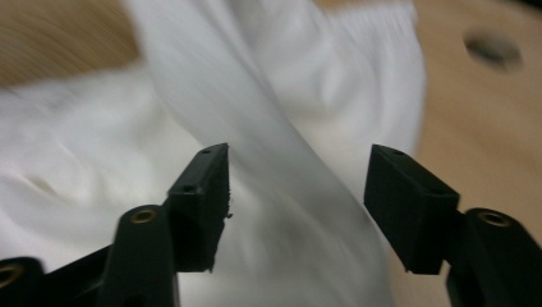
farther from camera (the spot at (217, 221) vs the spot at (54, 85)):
spot at (54, 85)
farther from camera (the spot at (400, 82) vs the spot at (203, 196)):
spot at (400, 82)
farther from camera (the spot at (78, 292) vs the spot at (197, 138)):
spot at (197, 138)
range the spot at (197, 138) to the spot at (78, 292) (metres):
0.149
